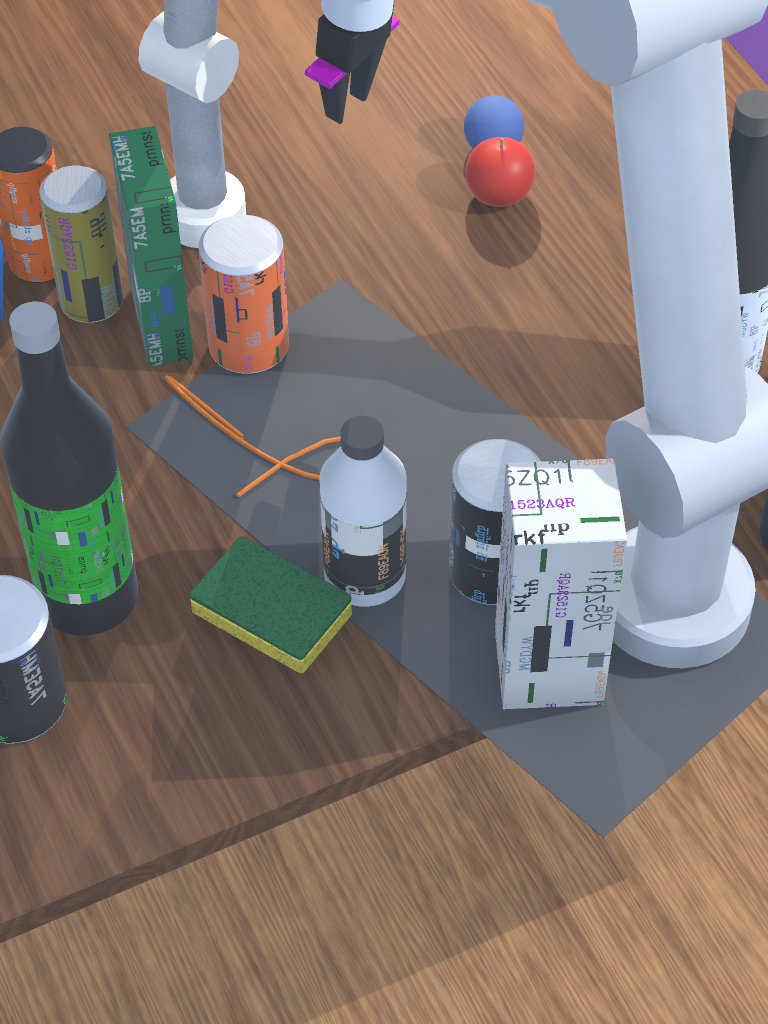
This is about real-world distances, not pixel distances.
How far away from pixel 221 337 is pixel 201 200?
0.15 m

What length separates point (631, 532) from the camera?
5.135ft

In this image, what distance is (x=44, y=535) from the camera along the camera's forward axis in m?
1.46

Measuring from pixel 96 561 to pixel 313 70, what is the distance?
0.42 meters

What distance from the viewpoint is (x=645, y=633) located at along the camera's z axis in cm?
151.0

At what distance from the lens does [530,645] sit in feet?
4.75

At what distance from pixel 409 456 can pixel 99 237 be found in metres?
0.30

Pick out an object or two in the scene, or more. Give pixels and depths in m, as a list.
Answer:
- can [244,293]: 1.632 m
- box [152,244]: 1.611 m

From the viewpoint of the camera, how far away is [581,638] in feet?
4.74

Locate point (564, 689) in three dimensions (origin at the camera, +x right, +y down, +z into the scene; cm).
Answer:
(12.8, 12.6, 149.4)

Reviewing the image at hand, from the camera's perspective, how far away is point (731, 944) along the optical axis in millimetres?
2175

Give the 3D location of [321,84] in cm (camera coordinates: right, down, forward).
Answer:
(-4.8, -32.9, 161.3)

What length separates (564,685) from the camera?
149.0cm

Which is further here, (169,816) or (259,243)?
(259,243)

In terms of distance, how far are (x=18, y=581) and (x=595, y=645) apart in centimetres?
40.1

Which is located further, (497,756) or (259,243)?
(497,756)

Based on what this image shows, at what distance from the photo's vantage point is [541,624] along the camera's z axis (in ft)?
4.68
